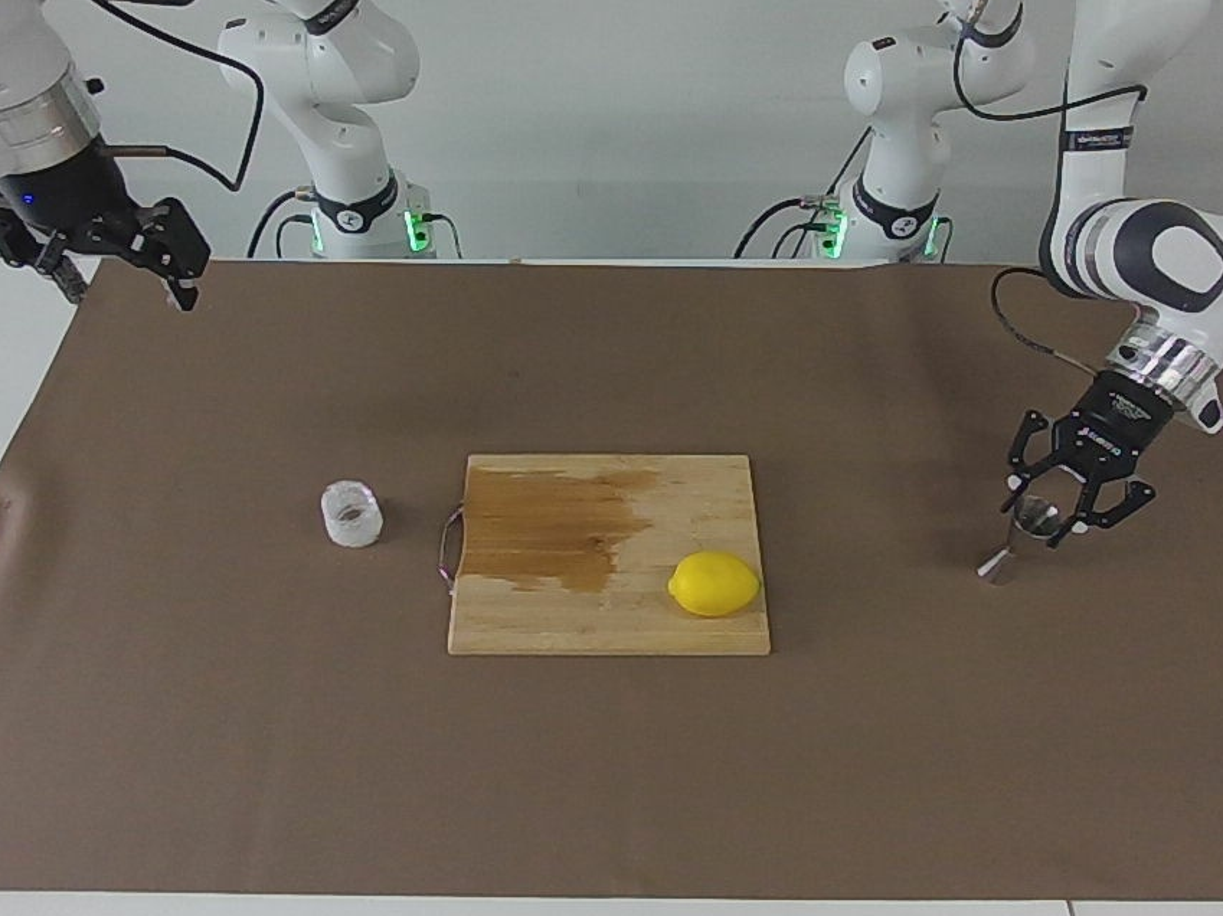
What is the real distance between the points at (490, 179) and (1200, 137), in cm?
149.3
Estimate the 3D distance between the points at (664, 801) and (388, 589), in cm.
36.0
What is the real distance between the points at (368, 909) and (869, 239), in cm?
109.9
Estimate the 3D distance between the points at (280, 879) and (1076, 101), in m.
1.048
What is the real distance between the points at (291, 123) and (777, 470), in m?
0.774
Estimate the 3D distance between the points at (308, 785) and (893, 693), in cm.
57.5
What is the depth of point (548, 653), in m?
0.903
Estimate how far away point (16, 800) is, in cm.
82.0
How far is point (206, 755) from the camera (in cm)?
84.4
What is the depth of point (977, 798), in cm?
82.9
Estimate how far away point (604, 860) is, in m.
0.795
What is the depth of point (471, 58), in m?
1.679
